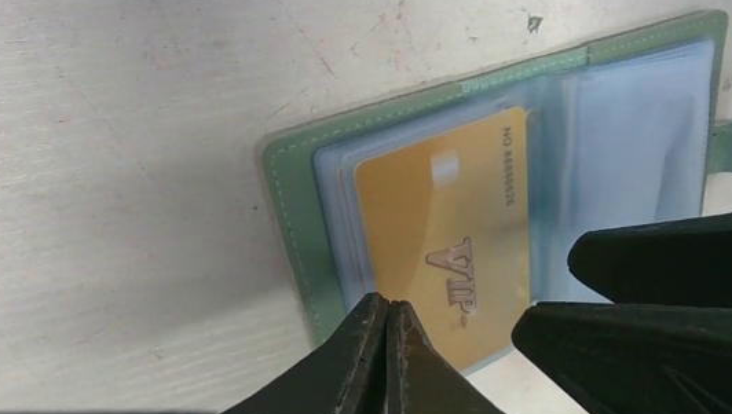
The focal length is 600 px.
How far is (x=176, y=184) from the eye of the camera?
0.484 ft

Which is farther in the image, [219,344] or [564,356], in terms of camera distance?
[219,344]

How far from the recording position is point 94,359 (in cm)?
15.6

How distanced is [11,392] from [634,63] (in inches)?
7.80

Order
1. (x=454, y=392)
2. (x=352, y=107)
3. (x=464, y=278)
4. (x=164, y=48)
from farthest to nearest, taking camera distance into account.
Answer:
(x=464, y=278) → (x=352, y=107) → (x=164, y=48) → (x=454, y=392)

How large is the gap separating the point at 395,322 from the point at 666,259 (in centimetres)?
8.2

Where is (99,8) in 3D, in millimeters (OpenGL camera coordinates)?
(-54, 40, -128)

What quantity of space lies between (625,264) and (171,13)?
13.2 centimetres

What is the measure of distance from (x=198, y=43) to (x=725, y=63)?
7.10 inches

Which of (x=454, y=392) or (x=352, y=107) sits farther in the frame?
(x=352, y=107)

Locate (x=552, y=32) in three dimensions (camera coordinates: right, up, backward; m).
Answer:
(0.055, 0.051, -0.173)

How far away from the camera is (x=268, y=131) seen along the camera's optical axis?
15.2 centimetres

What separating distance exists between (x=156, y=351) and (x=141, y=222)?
0.125 feet

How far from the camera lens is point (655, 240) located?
6.07 inches

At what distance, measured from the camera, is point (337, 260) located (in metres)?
0.17

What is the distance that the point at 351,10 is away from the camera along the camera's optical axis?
0.485 ft

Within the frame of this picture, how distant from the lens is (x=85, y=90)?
0.13 meters

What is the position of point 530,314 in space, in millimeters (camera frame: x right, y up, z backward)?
(40, -26, -140)

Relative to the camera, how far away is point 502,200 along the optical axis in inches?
7.01

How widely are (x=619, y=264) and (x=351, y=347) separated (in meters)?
0.10

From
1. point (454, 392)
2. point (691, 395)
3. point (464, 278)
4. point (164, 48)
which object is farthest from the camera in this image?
point (464, 278)

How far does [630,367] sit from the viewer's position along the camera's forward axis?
4.89 inches

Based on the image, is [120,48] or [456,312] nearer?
[120,48]
